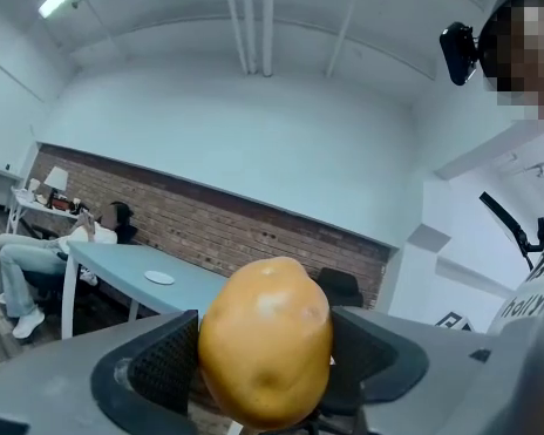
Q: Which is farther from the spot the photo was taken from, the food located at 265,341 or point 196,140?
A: point 196,140
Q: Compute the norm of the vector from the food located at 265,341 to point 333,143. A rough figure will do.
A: 1.7 metres
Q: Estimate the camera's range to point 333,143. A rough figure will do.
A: 1.5 metres
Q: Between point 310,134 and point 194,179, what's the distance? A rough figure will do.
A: 1.1 metres
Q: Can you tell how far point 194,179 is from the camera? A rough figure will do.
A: 1.4 metres
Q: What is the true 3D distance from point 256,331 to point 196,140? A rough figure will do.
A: 1.7 metres
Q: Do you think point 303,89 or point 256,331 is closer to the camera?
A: point 256,331
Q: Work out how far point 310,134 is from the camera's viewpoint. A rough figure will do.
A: 1.5 metres
